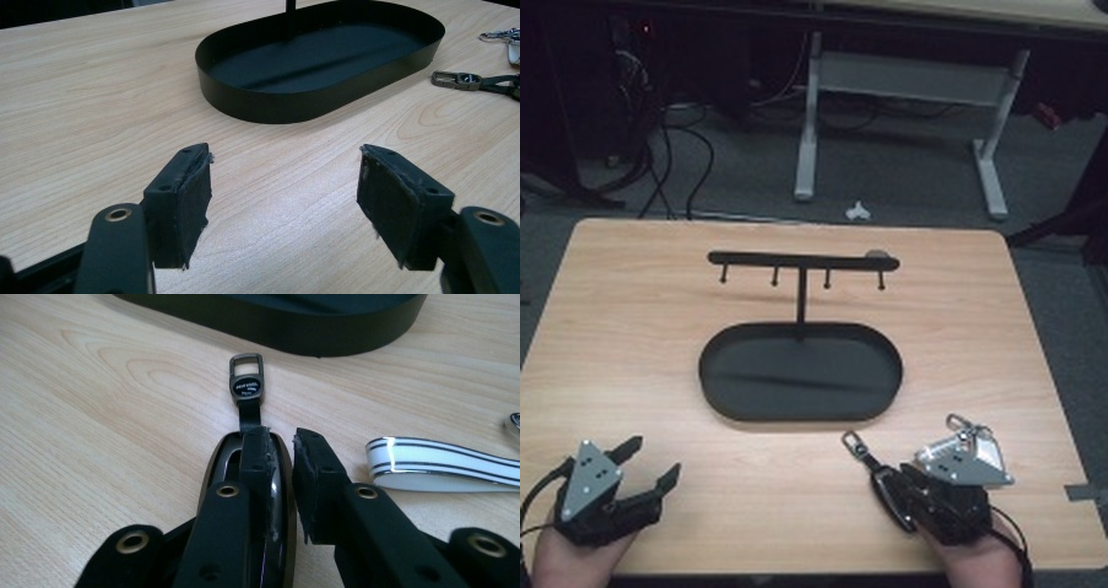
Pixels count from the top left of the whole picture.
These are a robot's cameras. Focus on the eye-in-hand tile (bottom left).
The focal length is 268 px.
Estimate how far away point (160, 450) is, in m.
0.143
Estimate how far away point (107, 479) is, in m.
0.136
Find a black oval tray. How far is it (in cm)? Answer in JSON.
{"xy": [276, 322], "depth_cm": 16.3}
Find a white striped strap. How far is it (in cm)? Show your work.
Location: (442, 465)
Endpoints: (442, 492), (444, 442)
Size in the image = sqrt((444 - 442)^2 + (492 - 442)^2) = 50 px
True size: about 2.2 cm
Depth = focal length * true size / size in the image = 268 * 2.2 / 50 = 11.8 cm
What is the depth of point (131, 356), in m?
0.187
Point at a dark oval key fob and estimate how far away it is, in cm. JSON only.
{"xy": [220, 462], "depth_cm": 10.3}
